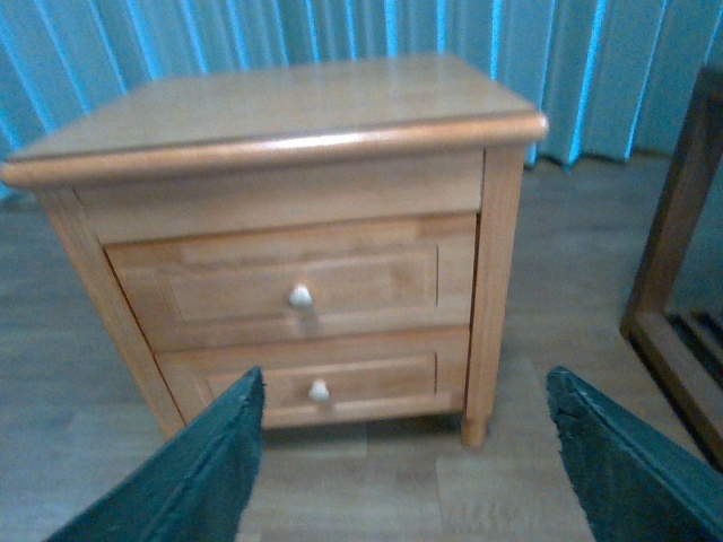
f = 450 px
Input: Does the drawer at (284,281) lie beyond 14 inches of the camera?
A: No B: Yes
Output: B
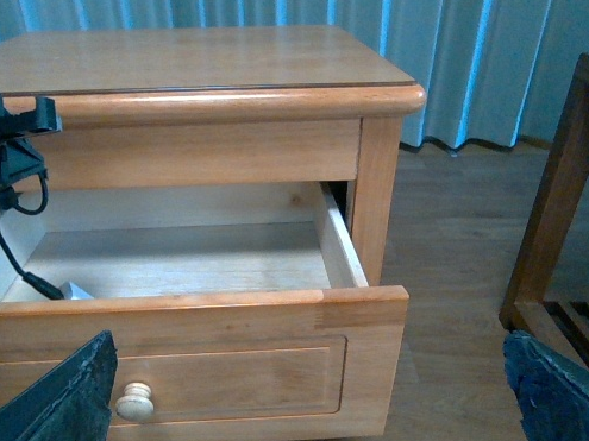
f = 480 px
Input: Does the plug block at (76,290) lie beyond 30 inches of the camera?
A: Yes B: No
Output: B
